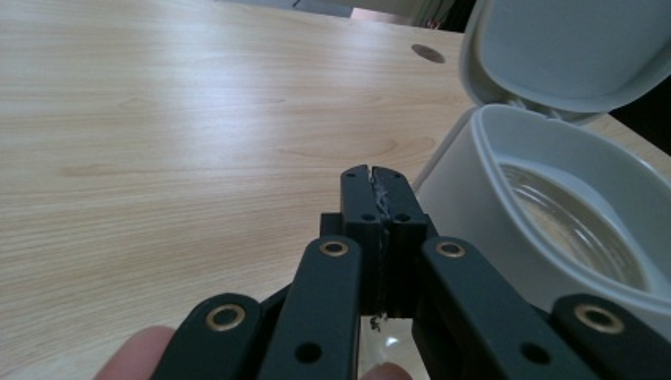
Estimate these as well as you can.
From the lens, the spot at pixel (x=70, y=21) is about 25.5 cm away.
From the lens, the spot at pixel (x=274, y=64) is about 30.2 cm away.
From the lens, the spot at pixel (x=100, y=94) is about 21.3 cm away.
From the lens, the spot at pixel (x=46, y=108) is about 19.2 cm away.
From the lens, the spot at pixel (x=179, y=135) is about 20.8 cm away.
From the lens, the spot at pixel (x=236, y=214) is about 18.1 cm away.
